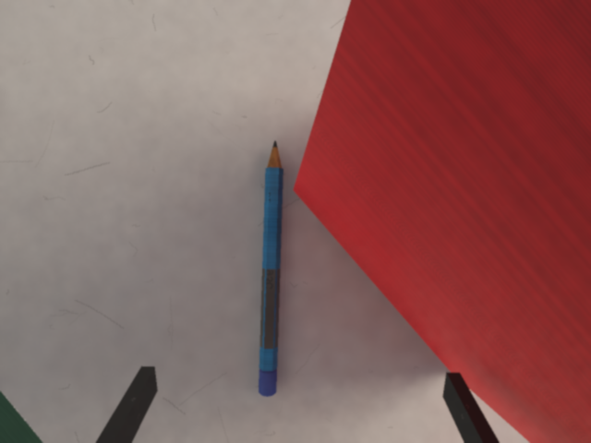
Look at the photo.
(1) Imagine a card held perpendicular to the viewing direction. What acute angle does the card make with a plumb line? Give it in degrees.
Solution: ~88 deg
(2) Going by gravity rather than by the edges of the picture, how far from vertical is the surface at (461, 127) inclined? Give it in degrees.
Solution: ~0 deg
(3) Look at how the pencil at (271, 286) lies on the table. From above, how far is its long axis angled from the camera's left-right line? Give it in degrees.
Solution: ~88 deg
